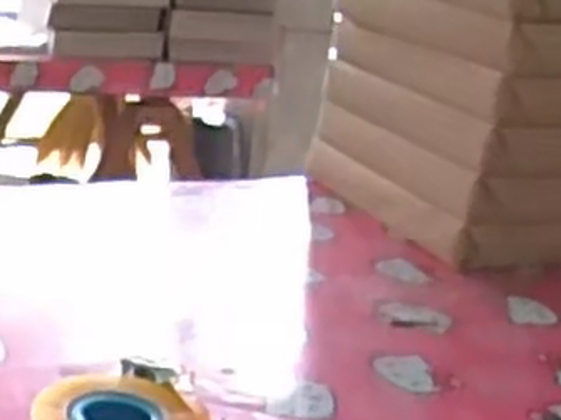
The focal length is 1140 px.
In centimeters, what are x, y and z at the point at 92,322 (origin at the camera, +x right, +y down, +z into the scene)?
(-18.8, 11.4, 114.2)

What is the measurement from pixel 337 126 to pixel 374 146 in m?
0.085

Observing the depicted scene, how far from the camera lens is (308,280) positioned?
1.380m

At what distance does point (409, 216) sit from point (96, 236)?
0.403 meters

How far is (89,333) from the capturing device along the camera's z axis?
1103 millimetres

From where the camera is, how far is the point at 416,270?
141.0 centimetres

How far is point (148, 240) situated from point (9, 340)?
0.392 meters

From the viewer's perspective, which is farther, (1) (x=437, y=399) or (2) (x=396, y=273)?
(2) (x=396, y=273)

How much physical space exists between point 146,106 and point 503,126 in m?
1.272

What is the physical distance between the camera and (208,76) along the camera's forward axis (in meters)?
2.531

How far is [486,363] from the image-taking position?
1.170 m

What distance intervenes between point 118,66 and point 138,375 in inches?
64.66

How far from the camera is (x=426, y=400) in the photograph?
1.091m

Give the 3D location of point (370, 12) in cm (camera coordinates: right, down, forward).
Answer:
(12.1, -26.7, 156.2)

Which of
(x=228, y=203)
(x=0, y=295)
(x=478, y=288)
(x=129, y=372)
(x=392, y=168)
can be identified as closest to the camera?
(x=129, y=372)

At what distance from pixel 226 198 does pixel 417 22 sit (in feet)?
1.359

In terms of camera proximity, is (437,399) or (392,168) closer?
(437,399)

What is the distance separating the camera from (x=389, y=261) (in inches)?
56.13

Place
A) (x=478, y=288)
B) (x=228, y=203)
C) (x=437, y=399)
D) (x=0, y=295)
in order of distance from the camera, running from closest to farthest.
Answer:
1. (x=437, y=399)
2. (x=0, y=295)
3. (x=478, y=288)
4. (x=228, y=203)

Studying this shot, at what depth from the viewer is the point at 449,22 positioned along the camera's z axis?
1427 mm

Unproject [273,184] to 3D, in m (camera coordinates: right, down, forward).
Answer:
(-0.011, -0.039, 1.785)

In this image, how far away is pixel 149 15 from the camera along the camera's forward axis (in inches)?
97.06

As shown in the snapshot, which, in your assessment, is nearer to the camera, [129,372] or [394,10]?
[129,372]
